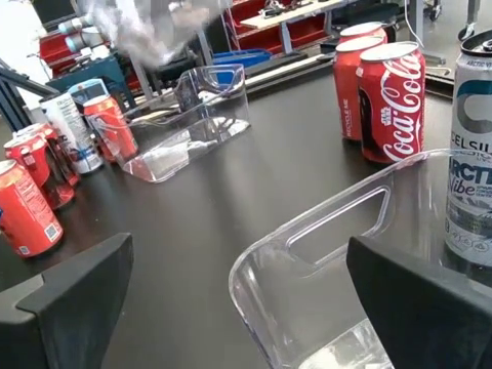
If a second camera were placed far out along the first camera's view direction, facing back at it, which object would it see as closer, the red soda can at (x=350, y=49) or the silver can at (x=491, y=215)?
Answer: the red soda can
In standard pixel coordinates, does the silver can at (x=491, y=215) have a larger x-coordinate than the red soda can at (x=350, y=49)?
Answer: yes
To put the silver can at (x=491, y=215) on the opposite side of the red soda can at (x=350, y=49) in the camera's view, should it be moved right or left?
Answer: left
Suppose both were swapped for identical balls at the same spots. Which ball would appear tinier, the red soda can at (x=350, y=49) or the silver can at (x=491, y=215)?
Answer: the red soda can
